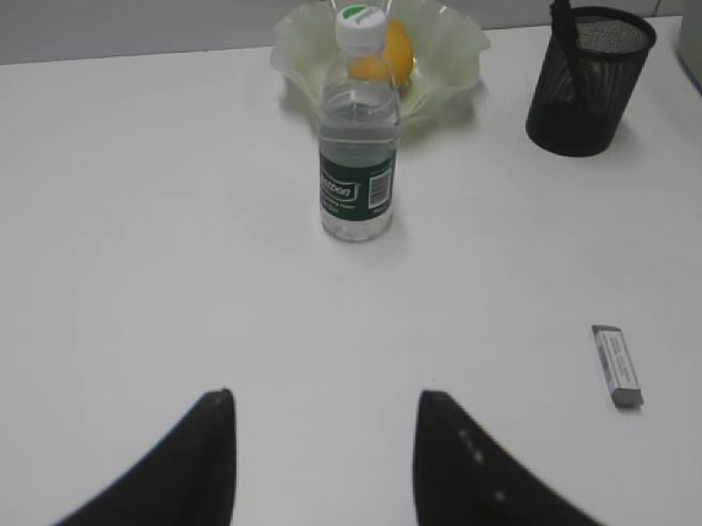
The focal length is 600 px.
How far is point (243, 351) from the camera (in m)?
0.415
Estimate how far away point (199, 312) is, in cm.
43.9
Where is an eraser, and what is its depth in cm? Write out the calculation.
Pixel: (619, 363)
Edges: (605, 325), (629, 408)
Span in the image = sqrt((629 - 605)**2 + (408 - 325)**2) = 86 px
Actual span ~ 5.8 cm
Depth = focal length * actual span / span in the image = 600 * 5.8 / 86 = 40.5 cm
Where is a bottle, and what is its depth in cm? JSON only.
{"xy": [355, 160], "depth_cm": 42.1}
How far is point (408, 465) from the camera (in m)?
0.359
